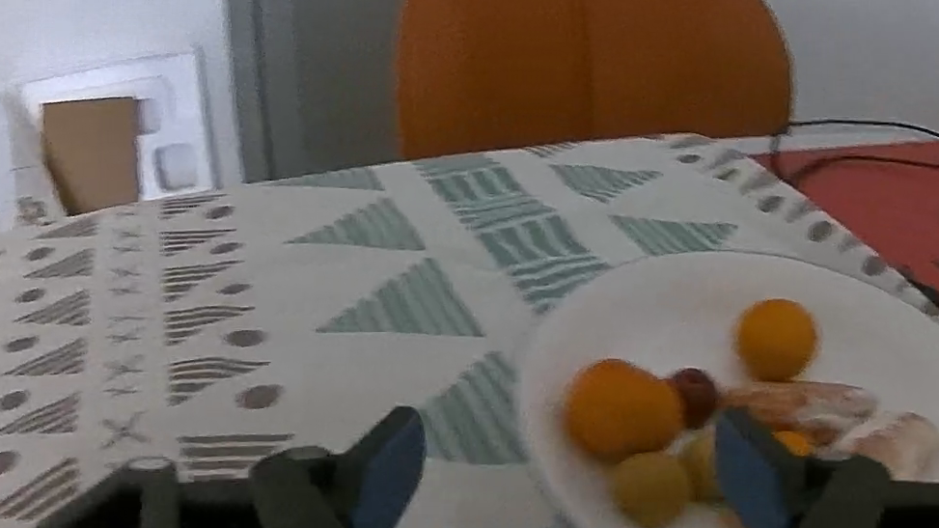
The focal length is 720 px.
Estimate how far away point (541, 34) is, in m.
0.746
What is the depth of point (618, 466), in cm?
25.2
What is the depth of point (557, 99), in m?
0.770
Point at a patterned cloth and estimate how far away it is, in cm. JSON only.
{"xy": [207, 331], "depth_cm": 31.3}
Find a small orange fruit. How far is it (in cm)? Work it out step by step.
Position in the image: (620, 409)
Endpoints: (565, 420), (676, 394)
Size in pixels = √((676 - 565)² + (420 - 394)²) = 114 px
Actual size ≈ 4.2 cm
Distance = focal length × actual size / size in pixels = 720 × 4.2 / 114 = 26.5 cm
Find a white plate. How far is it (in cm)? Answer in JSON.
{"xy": [663, 314], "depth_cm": 32.3}
